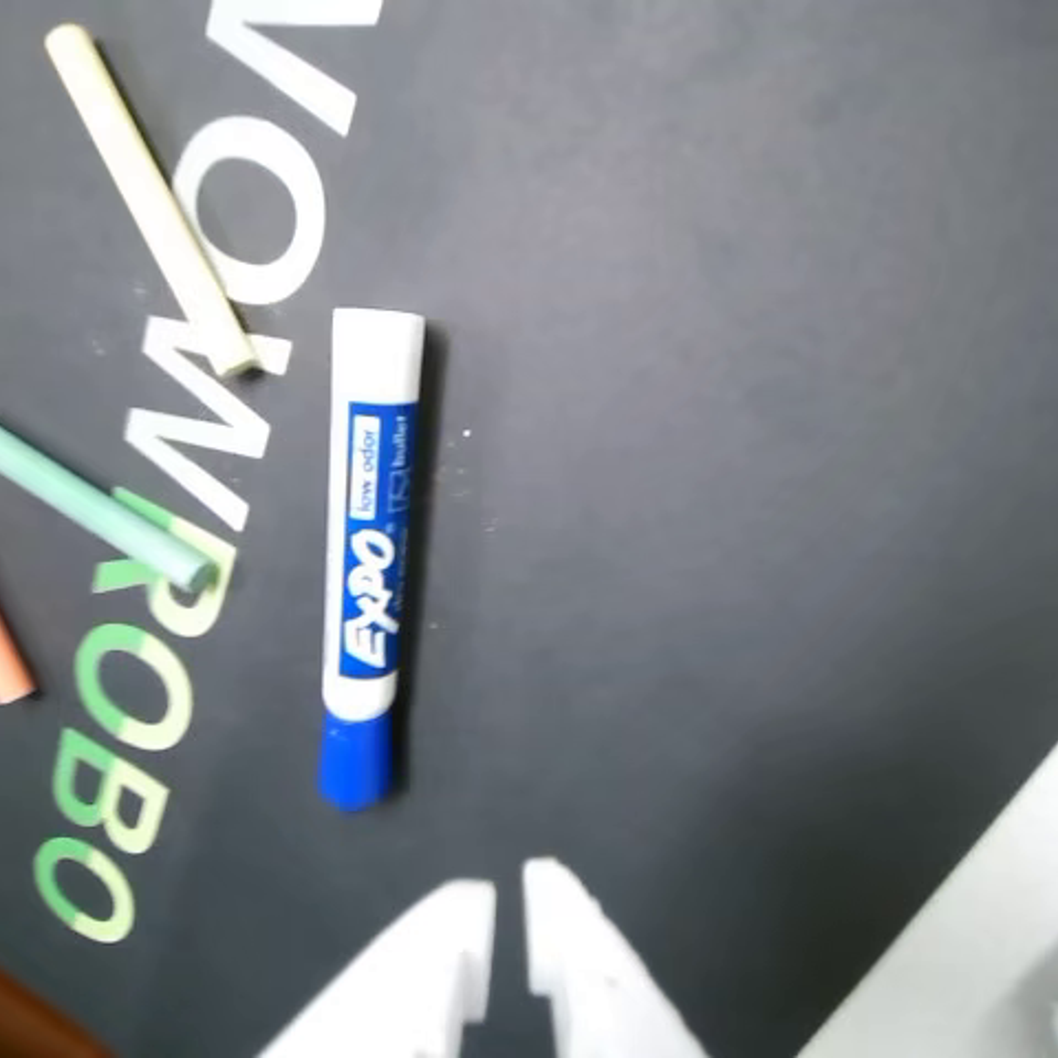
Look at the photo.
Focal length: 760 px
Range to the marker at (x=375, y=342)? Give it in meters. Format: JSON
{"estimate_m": 0.153}

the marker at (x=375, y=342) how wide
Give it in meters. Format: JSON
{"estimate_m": 0.017}

